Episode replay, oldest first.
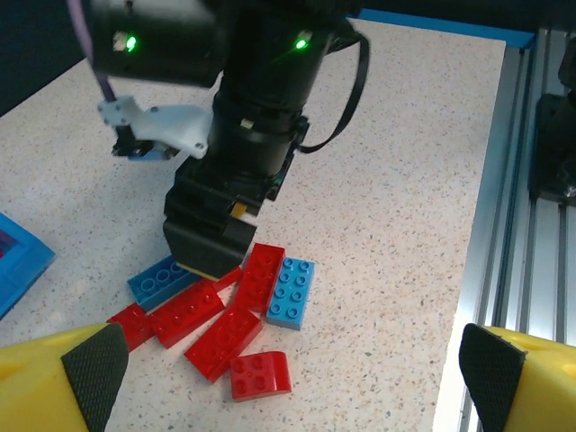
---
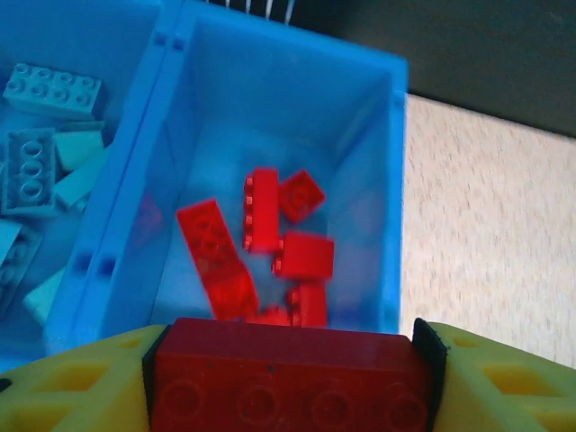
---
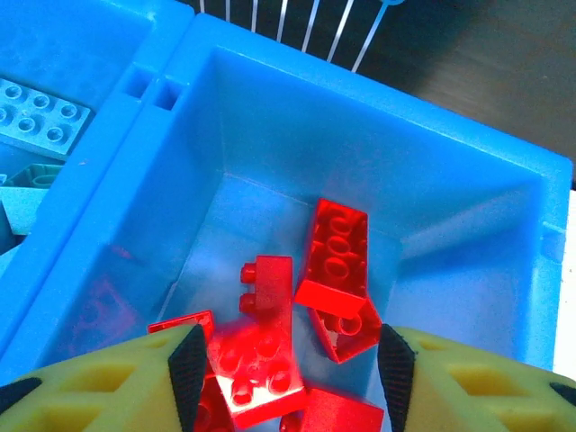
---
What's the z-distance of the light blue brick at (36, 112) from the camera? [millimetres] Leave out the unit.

201

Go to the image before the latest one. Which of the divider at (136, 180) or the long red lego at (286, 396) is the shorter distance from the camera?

long red lego

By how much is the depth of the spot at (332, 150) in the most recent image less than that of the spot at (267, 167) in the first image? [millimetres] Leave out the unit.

83

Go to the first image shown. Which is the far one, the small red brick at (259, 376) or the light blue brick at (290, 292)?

light blue brick

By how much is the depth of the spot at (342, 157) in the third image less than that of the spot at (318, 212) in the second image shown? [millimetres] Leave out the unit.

146

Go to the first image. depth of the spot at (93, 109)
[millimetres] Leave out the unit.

553

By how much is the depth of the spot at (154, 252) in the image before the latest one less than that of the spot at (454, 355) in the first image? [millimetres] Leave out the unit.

76

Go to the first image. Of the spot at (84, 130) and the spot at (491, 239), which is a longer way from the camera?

spot at (84, 130)

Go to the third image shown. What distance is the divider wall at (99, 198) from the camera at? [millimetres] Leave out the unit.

104

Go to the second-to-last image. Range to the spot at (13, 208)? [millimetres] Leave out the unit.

242

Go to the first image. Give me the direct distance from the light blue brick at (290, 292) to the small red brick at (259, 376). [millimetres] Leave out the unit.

78

